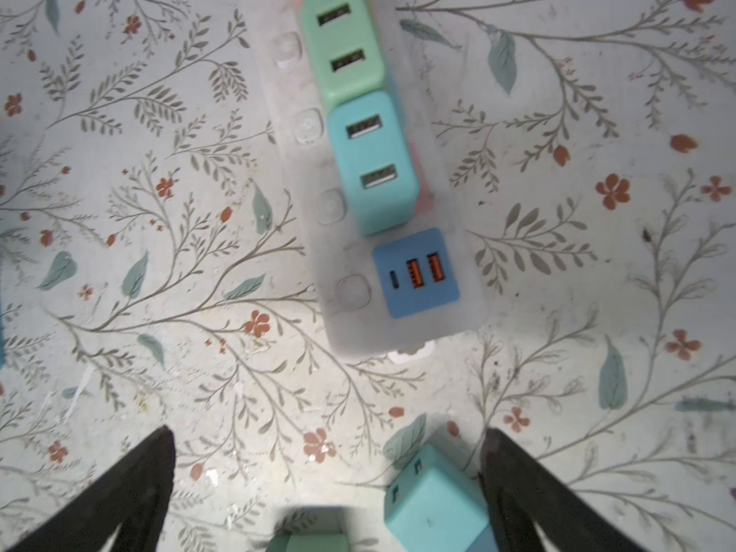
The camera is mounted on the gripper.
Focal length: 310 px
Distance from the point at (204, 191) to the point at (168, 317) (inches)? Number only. 3.2
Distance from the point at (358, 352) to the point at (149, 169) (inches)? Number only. 7.0
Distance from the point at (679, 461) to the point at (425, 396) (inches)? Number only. 4.8
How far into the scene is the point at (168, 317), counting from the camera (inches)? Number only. 7.4
